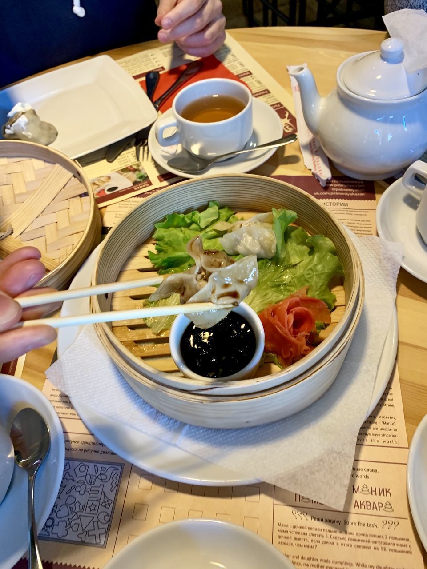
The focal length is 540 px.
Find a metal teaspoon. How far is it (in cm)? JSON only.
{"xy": [205, 162], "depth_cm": 50.0}
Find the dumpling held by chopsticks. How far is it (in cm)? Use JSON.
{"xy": [211, 282], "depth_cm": 30.5}
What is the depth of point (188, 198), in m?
0.441
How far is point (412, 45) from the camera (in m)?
0.412
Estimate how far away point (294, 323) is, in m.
0.363
